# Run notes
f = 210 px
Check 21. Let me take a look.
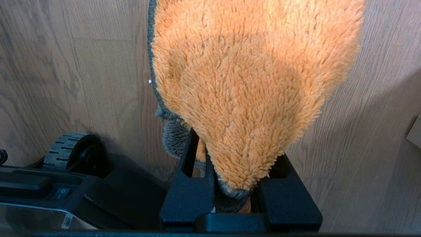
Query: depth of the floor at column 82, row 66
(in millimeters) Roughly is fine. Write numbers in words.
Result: four hundred fifty-five millimetres
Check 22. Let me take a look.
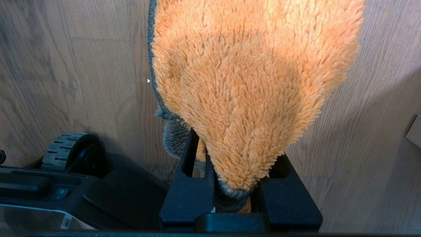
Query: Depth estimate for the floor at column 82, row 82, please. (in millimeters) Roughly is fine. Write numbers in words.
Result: four hundred sixty-eight millimetres
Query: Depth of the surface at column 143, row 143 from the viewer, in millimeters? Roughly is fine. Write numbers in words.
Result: five hundred twenty-one millimetres
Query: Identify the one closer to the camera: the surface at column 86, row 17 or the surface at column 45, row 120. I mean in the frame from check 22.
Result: the surface at column 86, row 17
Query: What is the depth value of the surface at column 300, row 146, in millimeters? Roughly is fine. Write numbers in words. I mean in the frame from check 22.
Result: four hundred seventy-three millimetres
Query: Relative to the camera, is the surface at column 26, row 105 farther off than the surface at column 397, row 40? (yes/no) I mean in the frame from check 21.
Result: yes
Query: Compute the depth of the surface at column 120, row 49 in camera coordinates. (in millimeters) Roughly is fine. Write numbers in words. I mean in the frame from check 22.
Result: four hundred twenty-eight millimetres
